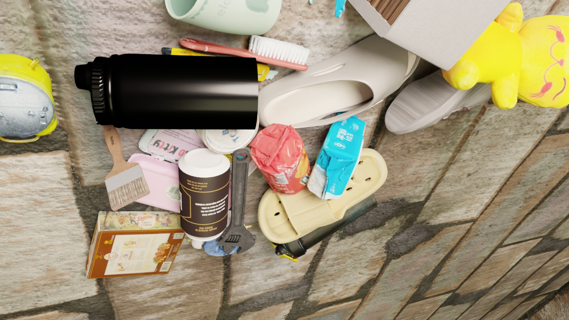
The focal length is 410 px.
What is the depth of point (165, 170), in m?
0.62
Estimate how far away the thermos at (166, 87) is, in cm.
47.6
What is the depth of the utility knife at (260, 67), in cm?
53.0
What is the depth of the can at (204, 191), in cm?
60.1
